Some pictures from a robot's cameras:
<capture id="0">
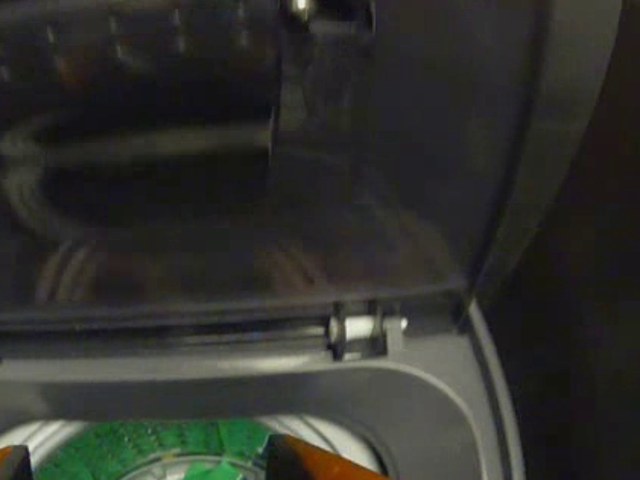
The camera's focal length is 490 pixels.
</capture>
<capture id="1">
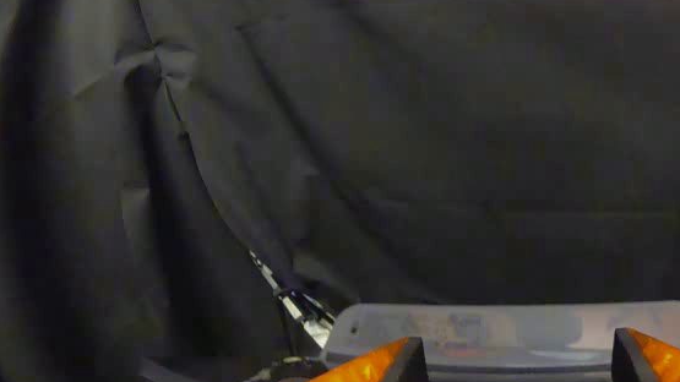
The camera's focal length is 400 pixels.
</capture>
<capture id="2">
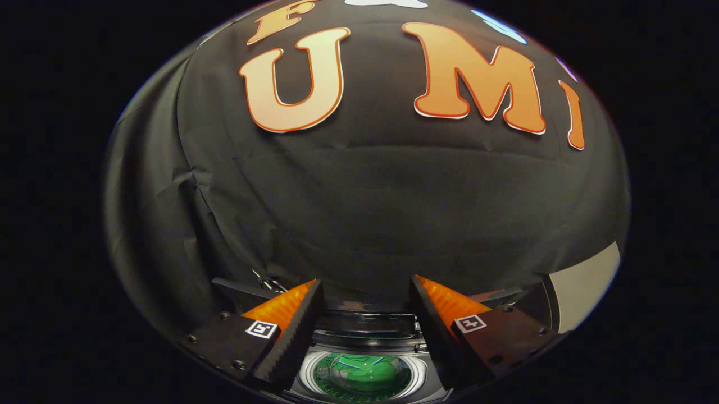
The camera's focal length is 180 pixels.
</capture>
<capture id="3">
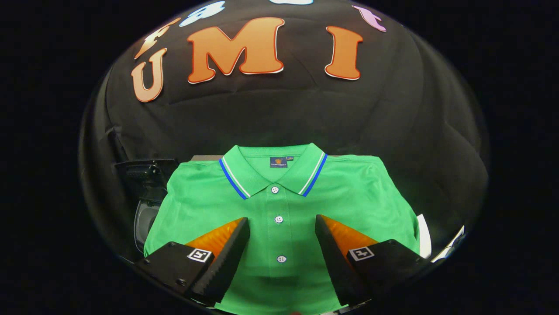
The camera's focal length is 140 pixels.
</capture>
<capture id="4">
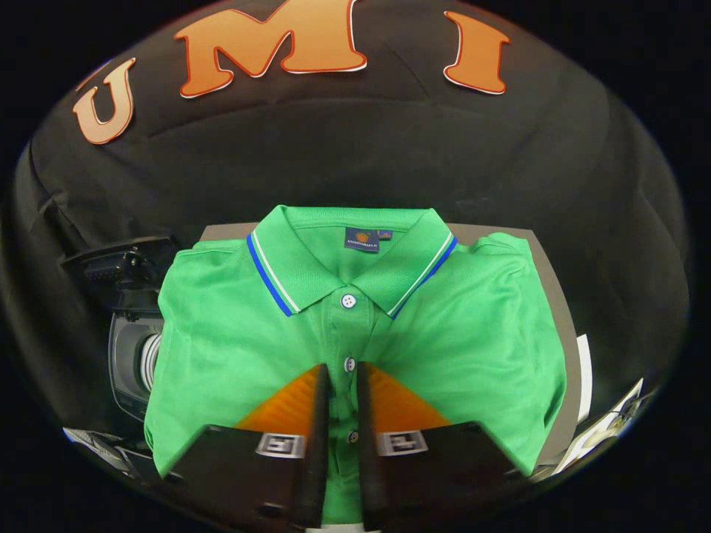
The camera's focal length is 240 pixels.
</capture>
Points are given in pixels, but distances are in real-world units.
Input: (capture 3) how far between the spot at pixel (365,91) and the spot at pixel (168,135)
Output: about 105.0 cm
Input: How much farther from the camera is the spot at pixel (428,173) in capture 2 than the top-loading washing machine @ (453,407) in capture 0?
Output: 15.3 cm
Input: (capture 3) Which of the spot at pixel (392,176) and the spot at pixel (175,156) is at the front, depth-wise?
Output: the spot at pixel (175,156)
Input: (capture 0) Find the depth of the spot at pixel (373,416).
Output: about 29.6 cm
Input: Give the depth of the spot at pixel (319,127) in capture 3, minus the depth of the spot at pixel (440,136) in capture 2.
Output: 29.4 cm
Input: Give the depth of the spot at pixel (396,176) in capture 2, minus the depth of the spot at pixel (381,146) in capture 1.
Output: -23.9 cm
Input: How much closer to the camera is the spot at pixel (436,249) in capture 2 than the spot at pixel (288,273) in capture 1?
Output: 34.2 cm
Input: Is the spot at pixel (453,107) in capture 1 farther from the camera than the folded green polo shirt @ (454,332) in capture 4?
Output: yep
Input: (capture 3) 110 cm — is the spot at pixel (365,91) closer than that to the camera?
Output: yep
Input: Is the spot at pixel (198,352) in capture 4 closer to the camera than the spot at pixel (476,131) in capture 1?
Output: yep
